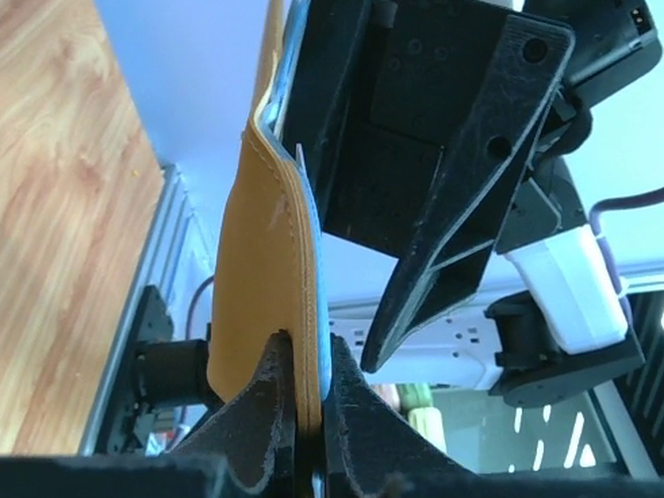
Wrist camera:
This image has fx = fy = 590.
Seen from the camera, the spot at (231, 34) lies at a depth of 643 millimetres.
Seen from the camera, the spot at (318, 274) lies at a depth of 109 millimetres.
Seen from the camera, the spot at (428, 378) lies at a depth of 528 millimetres.
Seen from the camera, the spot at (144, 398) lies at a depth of 531 millimetres.
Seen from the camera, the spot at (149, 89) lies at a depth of 677 millimetres.
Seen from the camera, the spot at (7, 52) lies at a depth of 412 millimetres.
